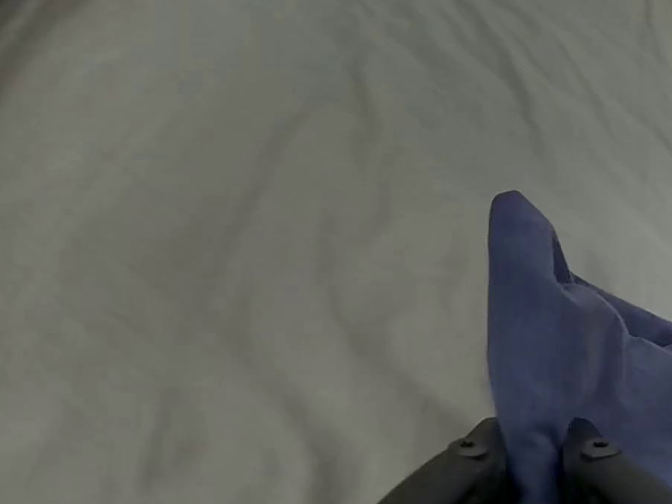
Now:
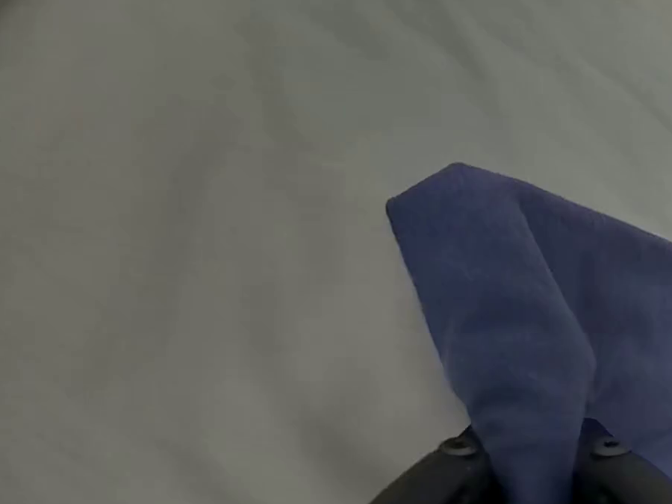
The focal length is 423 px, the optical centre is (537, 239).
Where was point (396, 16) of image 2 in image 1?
[465, 45]
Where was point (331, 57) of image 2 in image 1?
[412, 68]
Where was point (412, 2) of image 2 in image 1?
[478, 36]
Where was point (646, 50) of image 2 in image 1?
[670, 97]
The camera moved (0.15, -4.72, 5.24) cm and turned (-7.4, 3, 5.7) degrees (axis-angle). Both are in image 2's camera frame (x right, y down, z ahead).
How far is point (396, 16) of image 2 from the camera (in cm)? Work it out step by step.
In image 1: (465, 45)
Lens distortion: too large to triangulate
Depth: about 27.8 cm
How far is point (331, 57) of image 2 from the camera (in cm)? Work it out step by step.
In image 1: (412, 68)
Lens distortion: too large to triangulate
Depth: about 23.7 cm
